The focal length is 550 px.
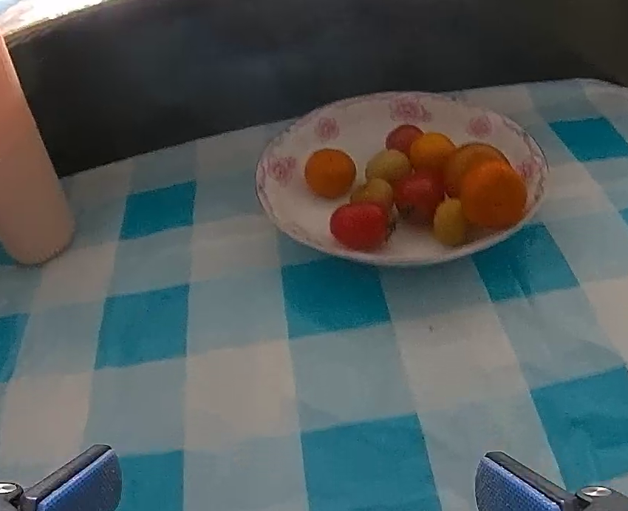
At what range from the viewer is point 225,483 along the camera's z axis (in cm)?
22.8

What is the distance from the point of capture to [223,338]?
29.3 cm

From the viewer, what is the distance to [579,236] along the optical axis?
1.031 ft

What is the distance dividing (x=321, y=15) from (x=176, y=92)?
0.411ft

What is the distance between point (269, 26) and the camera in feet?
1.262

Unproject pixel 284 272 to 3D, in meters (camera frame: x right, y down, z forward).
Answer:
(-0.018, 0.010, 0.325)

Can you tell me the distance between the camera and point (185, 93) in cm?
41.4

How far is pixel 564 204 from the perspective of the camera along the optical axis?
337mm

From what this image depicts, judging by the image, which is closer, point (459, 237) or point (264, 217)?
point (459, 237)

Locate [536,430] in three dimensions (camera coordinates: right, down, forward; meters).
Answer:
(0.102, 0.077, 0.228)

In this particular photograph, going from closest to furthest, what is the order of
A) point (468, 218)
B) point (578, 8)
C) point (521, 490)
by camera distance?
point (521, 490) → point (468, 218) → point (578, 8)

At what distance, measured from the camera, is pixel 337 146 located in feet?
1.292

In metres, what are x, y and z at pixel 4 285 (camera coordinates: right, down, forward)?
(-0.220, 0.016, 0.350)

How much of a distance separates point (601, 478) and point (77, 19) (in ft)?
1.393

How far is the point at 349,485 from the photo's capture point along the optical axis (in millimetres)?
222

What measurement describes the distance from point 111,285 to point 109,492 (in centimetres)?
23.8

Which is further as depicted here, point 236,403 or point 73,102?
point 73,102

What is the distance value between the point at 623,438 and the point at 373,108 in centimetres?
28.5

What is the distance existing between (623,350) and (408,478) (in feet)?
0.434

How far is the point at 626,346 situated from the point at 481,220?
0.335 feet

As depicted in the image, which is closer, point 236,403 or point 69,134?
point 236,403

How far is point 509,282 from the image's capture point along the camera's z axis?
0.970 ft

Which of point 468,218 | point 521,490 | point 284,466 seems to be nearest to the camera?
point 521,490
